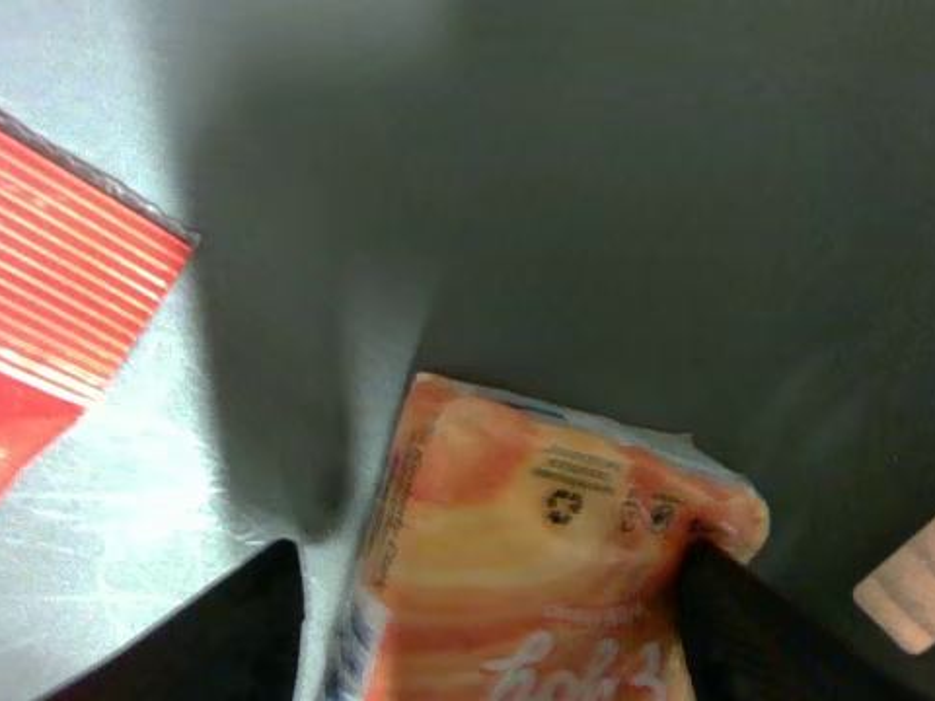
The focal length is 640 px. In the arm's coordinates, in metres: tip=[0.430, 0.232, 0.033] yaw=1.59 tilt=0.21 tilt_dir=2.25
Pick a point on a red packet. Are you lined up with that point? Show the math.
Red packet: at (18, 265)
Going straight down, the gripper lands at: (478, 575)
Offset right in the image ≈ -0.057 m
Offset up in the image ≈ 0.048 m
Image right, in the arm's axes = (cos(yaw), sin(yaw)) = (cos(1.59), sin(1.59)) = (-0.019, 1.000)
Image up, in the arm's axes = (-sin(yaw), cos(yaw)) = (-1.000, -0.019)
Move = offset right × image right + offset up × image up = -0.057 × (-0.019, 1.000) + 0.048 × (-1.000, -0.019) = (-0.047, -0.058) m
Goal = tip + move = (0.430, 0.232) + (-0.047, -0.058) = (0.383, 0.174) m
Distance to move = √((-0.047)² + (-0.058)²) = 0.075 m
Lined up (within 0.02 m)? 0.075 ≥ 0.02, so no
